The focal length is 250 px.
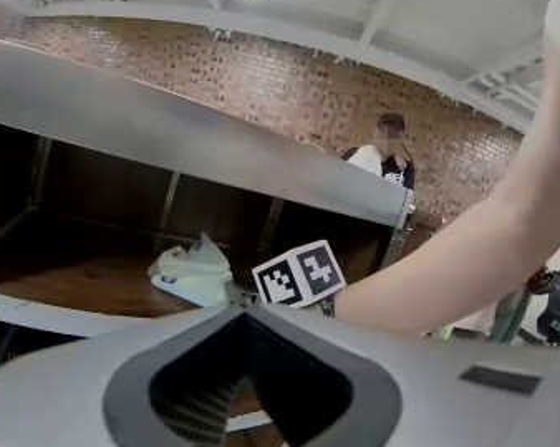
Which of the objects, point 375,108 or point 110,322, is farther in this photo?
point 375,108

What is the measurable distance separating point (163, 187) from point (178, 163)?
0.413 metres

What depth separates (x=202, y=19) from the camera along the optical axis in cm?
205.4

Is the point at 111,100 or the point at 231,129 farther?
the point at 231,129

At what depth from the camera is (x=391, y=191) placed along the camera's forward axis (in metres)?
0.463

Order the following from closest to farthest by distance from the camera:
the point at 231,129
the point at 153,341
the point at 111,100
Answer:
the point at 153,341 < the point at 111,100 < the point at 231,129

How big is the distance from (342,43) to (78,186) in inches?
107.08

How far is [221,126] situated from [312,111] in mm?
2363

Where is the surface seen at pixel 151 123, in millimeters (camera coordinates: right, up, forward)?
(-126, 99, 213)

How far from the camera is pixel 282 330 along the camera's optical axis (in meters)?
0.093

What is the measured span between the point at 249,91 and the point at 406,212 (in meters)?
2.260

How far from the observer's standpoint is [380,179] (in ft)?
1.420

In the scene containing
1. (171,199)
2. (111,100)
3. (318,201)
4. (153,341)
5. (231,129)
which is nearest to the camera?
(153,341)

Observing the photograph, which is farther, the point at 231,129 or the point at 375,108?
the point at 375,108

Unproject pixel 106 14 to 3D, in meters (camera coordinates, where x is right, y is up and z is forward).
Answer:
(-2.016, 2.547, 1.907)

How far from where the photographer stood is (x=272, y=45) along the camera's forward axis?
221.0 centimetres

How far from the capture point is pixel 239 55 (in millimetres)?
2202

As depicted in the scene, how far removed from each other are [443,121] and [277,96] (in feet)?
5.913

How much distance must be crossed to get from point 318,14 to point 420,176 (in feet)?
6.542

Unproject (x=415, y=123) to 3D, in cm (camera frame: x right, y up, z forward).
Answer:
(144.3, 98.5, 241.1)

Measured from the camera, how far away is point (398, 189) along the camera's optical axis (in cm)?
47.5

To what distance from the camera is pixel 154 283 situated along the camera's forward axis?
1.407 feet

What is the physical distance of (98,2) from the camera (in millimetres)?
1855
